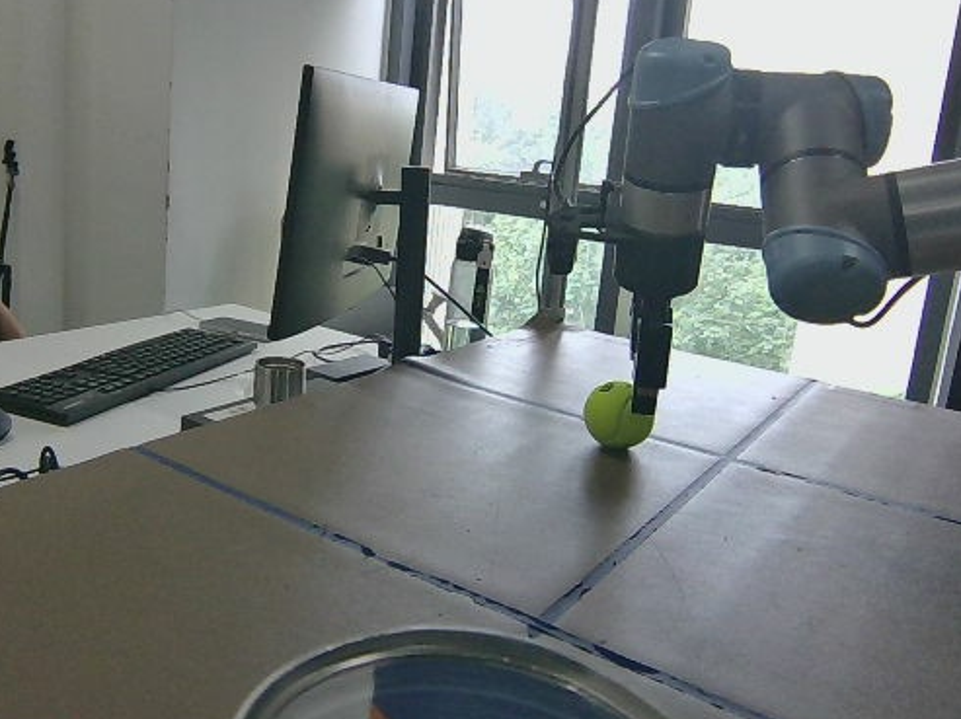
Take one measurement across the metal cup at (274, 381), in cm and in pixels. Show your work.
Physical size ≈ 5.6 cm
Endpoints: (254, 381), (305, 381)
Apparent size = 305 − 254 = 51 px
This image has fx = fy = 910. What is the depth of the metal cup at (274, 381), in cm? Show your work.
Depth = focal length × physical size / apparent size = 910 × 5.6 / 51 = 99.9 cm
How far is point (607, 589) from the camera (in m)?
0.610
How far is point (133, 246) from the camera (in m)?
2.513
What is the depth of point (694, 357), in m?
1.280
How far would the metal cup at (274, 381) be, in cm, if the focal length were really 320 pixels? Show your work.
Depth = focal length × physical size / apparent size = 320 × 5.6 / 51 = 35.1 cm
